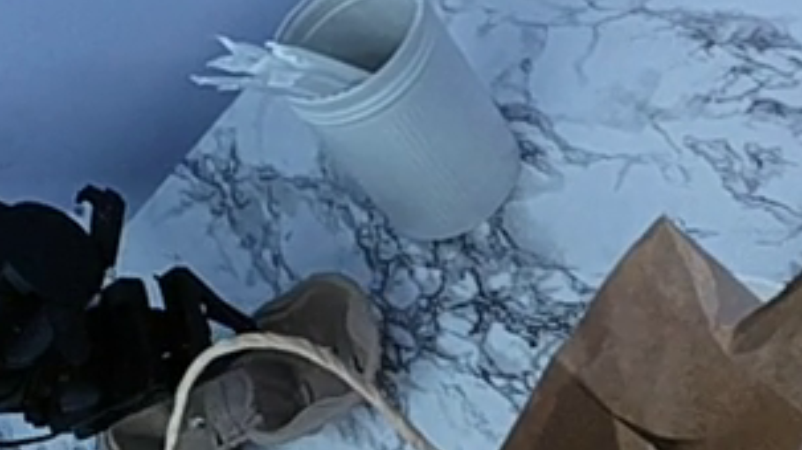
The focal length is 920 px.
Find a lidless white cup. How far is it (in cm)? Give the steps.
Position in the image: (419, 133)
Edges: (329, 152), (464, 60)
Apparent size = √((464 − 329)² + (152 − 60)²) = 163 px
Physical size ≈ 9.8 cm
Distance from the camera = focal length × physical size / apparent size = 920 × 9.8 / 163 = 55.3 cm
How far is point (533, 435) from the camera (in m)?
0.225
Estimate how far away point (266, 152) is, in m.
0.757
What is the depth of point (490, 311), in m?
0.544
